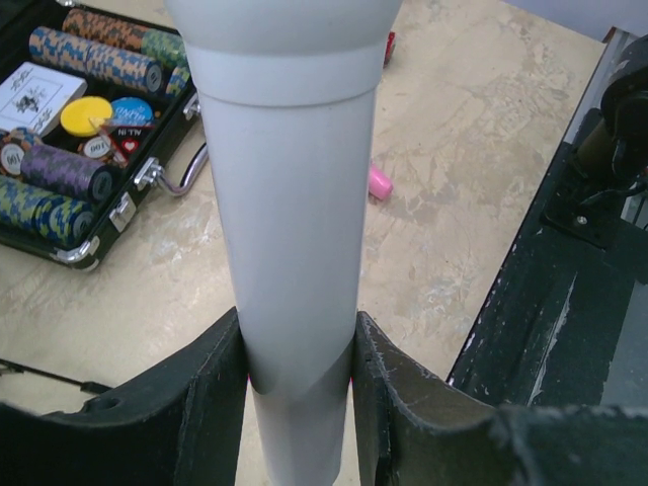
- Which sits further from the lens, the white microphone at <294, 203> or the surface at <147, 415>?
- The more distant is the white microphone at <294, 203>.
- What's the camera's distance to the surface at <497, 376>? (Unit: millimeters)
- Roughly 354 millimeters from the viewpoint.
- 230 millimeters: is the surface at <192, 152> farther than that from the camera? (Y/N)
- Y
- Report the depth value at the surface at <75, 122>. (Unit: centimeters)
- It's roughly 42.9 centimeters from the lens.
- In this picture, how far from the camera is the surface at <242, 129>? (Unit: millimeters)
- It's 76 millimeters away.
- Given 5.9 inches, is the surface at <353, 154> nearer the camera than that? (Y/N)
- Y
